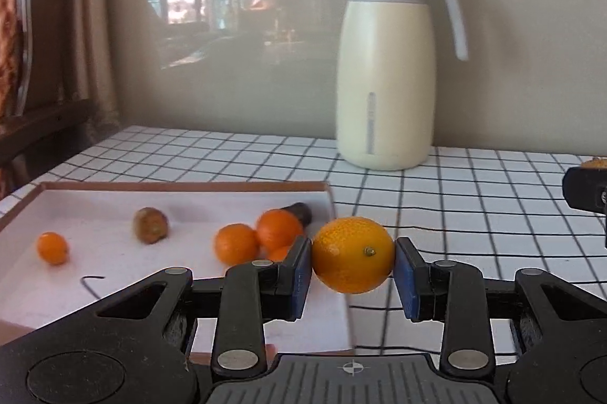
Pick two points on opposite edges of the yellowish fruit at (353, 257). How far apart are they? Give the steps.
Real span ≈ 3.0 cm
Edge pixels: (353, 216), (353, 293)
Span in pixels = 293 - 216 = 77 px
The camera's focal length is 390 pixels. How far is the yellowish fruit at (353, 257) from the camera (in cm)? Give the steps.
Depth = focal length × real span / span in pixels = 390 × 3.0 / 77 = 15.2 cm
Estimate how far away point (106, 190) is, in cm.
35.9
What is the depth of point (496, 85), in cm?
59.4
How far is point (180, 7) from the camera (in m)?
0.639
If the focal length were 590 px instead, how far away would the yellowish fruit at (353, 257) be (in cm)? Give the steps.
Depth = focal length × real span / span in pixels = 590 × 3.0 / 77 = 23.0 cm
